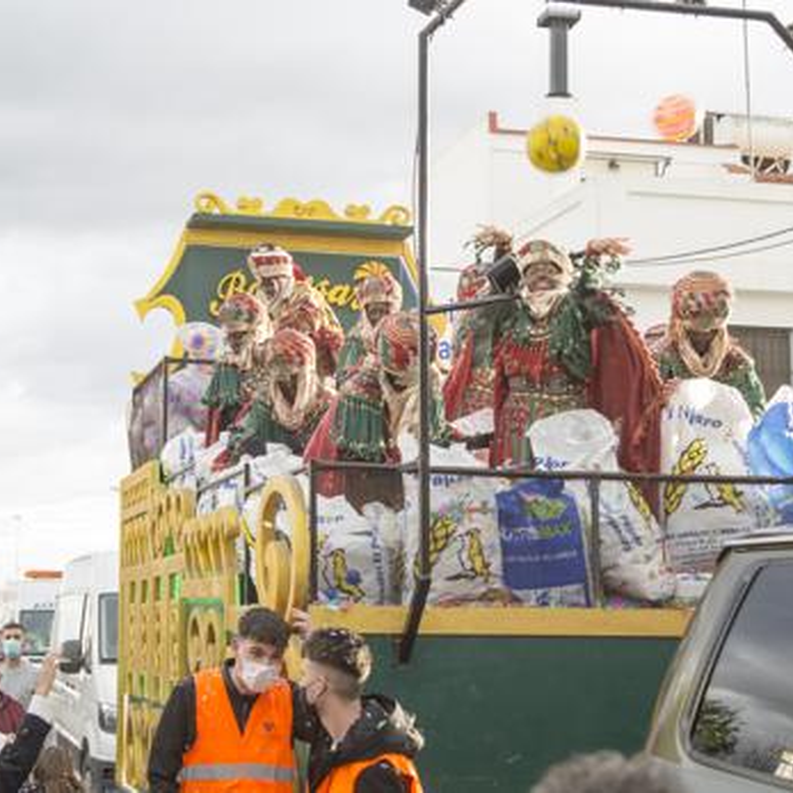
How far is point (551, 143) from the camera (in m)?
5.05
